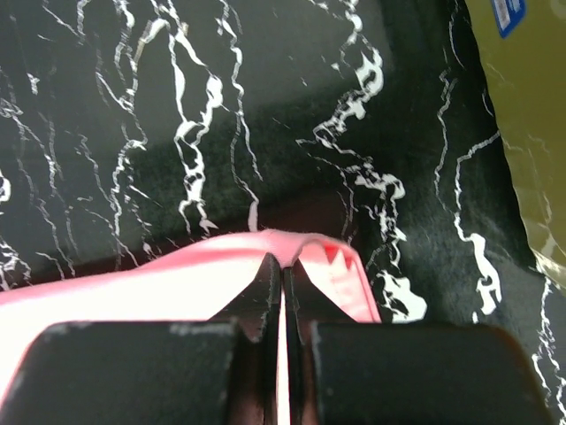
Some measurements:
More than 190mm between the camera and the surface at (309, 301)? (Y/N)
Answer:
N
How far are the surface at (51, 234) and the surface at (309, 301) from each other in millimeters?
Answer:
Around 290mm.
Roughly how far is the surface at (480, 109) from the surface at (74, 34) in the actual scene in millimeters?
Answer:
About 295mm, straight-line.
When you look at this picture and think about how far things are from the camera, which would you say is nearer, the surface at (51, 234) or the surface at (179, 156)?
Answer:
The surface at (179, 156) is closest.
